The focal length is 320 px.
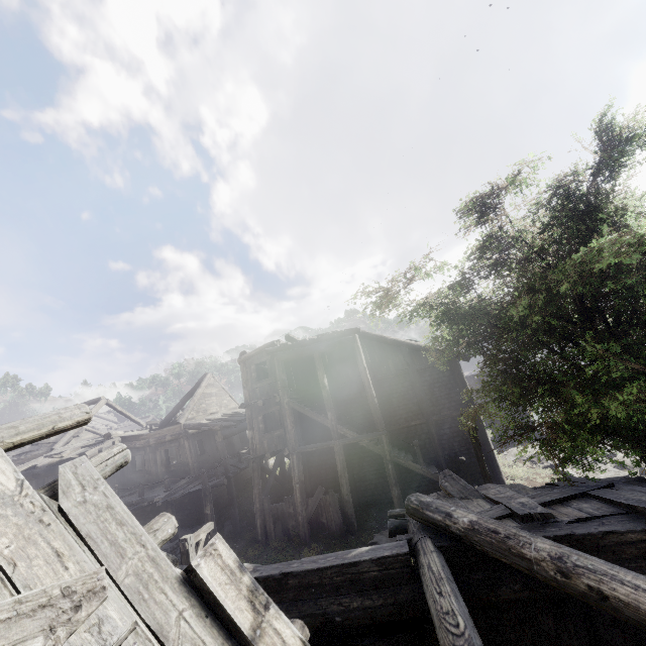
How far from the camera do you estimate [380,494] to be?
1764cm

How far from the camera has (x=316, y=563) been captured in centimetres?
501

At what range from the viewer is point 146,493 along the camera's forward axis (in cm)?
1750

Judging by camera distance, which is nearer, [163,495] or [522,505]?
[522,505]

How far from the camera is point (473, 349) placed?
12055 millimetres

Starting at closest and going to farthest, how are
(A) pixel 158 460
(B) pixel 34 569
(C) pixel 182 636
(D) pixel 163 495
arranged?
(B) pixel 34 569
(C) pixel 182 636
(D) pixel 163 495
(A) pixel 158 460

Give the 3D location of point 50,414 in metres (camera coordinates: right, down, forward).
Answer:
(-2.54, 0.85, 3.02)

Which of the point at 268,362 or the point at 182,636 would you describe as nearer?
the point at 182,636

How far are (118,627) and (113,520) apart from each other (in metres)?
0.71

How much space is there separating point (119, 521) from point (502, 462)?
79.6ft

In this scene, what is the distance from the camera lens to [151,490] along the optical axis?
1800 centimetres

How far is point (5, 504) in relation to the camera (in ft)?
7.32

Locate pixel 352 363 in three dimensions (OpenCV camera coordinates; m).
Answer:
(1.80, 2.47, 19.50)

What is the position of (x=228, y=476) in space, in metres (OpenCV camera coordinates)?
(-5.31, 8.67, 18.19)

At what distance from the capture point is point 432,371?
61.0ft

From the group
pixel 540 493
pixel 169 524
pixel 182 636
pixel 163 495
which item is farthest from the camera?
pixel 163 495

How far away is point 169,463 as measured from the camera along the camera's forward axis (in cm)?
1942

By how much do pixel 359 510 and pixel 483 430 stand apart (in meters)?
7.85

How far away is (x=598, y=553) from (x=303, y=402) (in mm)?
15743

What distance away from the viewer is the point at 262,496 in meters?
17.2

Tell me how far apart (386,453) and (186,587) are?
14723mm

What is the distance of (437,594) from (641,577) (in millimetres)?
1935

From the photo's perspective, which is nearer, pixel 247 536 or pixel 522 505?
pixel 522 505
